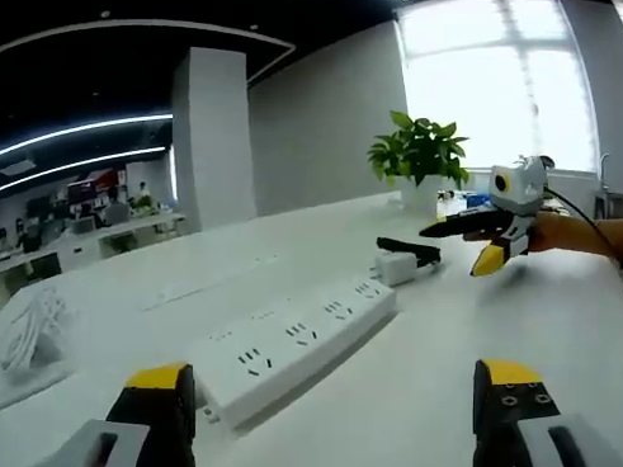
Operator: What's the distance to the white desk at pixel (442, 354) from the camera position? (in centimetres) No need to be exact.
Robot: 17 cm.
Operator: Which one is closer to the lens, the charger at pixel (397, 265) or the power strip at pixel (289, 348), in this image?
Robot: The power strip.
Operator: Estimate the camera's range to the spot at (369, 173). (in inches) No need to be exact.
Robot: 100 in.
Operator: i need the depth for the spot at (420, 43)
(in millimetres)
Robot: 1864 mm.
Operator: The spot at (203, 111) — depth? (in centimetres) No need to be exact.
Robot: 237 cm.
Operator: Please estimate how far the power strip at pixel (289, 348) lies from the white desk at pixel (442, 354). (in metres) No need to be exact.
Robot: 0.12 m.
